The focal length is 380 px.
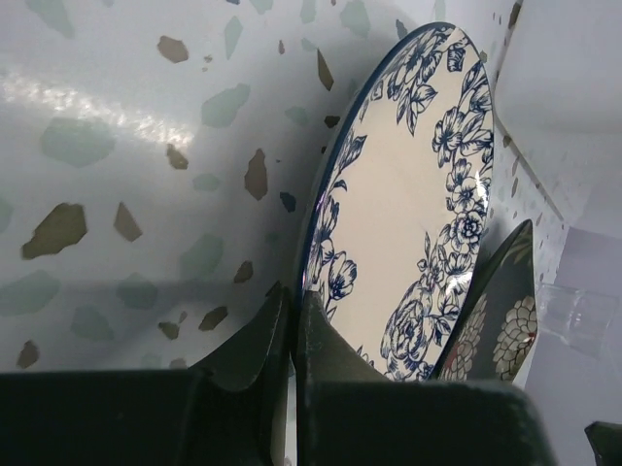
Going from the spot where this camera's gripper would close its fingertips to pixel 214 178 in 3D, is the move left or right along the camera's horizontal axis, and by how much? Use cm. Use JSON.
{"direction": "left", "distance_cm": 3.1}

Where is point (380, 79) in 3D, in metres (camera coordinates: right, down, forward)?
(0.027, -0.067, 0.161)

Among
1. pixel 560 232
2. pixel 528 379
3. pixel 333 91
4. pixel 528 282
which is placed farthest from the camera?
pixel 528 379

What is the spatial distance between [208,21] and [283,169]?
0.205 feet

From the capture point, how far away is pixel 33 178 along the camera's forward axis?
0.105 m

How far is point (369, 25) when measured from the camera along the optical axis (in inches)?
7.34

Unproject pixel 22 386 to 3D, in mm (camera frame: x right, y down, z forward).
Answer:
(-25, 13, 32)

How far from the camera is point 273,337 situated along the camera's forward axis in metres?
0.094

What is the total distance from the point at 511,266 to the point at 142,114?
0.364m

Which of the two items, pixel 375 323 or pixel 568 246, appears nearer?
pixel 375 323

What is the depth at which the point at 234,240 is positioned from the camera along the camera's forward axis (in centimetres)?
15.7

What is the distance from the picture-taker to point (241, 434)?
5.2cm

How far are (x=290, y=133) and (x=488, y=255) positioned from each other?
27.7cm

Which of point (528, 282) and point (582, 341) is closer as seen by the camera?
point (528, 282)

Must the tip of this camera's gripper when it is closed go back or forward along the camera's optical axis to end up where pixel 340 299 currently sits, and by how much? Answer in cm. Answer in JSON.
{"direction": "forward", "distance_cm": 4.0}

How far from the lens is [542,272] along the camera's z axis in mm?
529

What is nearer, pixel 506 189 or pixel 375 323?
pixel 375 323

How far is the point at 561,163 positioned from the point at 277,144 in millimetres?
282

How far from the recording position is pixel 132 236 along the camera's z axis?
0.420 feet

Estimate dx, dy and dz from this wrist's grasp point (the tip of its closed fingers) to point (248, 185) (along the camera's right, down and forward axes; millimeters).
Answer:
(-20, -45, 8)

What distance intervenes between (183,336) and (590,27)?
308 millimetres

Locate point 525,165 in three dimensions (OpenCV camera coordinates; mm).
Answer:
(214, -73, 387)

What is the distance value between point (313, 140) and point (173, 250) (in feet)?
0.264

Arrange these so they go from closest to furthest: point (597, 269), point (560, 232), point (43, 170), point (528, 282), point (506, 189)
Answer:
point (43, 170)
point (506, 189)
point (528, 282)
point (560, 232)
point (597, 269)

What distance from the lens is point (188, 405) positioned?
0.035 meters

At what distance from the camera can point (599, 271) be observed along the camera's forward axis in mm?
599

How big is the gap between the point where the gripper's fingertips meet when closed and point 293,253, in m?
0.038
